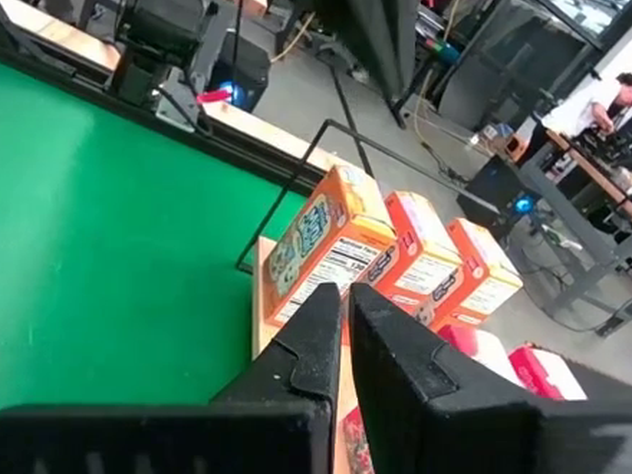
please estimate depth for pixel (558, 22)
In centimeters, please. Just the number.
437
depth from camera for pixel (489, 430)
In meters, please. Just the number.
0.04
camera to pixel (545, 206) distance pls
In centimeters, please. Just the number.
364
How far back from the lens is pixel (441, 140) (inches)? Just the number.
174
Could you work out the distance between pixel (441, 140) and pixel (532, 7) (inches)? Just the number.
59
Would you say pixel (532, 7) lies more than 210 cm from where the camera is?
yep
